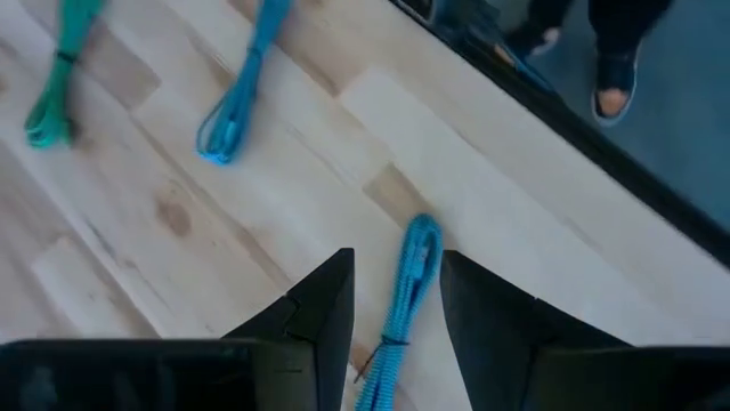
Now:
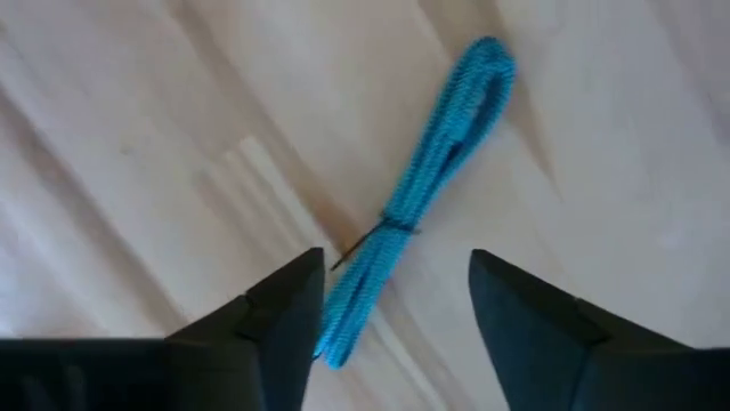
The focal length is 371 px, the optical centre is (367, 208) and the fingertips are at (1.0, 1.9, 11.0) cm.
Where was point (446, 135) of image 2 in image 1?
[409, 276]
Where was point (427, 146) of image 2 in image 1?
[399, 284]
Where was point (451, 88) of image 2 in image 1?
[406, 245]
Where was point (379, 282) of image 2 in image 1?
[390, 386]
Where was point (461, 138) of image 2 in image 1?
[419, 277]
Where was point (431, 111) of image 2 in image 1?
[397, 261]
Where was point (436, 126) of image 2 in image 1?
[402, 270]
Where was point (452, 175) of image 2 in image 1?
[418, 306]
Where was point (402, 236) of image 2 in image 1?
[398, 347]
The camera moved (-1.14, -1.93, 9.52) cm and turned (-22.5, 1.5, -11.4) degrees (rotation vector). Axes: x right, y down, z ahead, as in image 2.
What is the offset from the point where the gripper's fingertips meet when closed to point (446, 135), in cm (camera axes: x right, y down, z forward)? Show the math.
In image 1: (409, 276)
Lens distortion: small
Corrected for the turn = (409, 276) rotated by (22.5, -1.5, 11.4) degrees = (400, 135)
Parallax in x = 400 - 446 = -46 px
Pixels from centre = 400 - 367 = 33 px
Depth = (focal length * move right - pixels from centre * move ahead) / parallax = (371 * (-1.14) - 33 * 9.52) / (-46) = (-422.94 - 314.16) / (-46) = -737.1 / (-46) = 16.0 cm
Right of the camera = (x - centre x) * depth / focal length = (446 - 367) * 16.0 / 371 = 3.4 cm
Down from the camera = (y - centre y) * depth / focal length = (135 - 208) * 16.0 / 371 = -3.1 cm
Offset = (right, down, depth) - fingertips = (3.4, -3.1, 16.0) - (1.0, 1.9, 11.0) = (2.4, -5.0, 5.0) cm
Between the fingers? no
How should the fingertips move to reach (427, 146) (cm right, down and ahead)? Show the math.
In image 1: (399, 284)
Lens distortion: small
Corrected for the turn = (399, 284) rotated by (22.5, -1.5, 11.4) degrees = (388, 141)
Parallax in x = 388 - 427 = -39 px
Pixels from centre = 388 - 367 = 21 px
Depth = (focal length * move right - pixels from centre * move ahead) / parallax = (371 * (-1.14) - 21 * 9.52) / (-39) = (-422.94 - 199.92) / (-39) = -622.86 / (-39) = 16.0 cm
Right of the camera = (x - centre x) * depth / focal length = (427 - 367) * 16.0 / 371 = 2.6 cm
Down from the camera = (y - centre y) * depth / focal length = (146 - 208) * 16.0 / 371 = -2.7 cm
Offset = (right, down, depth) - fingertips = (2.6, -2.7, 16.0) - (1.0, 1.9, 11.0) = (1.6, -4.6, 5.0) cm
Between the fingers? no
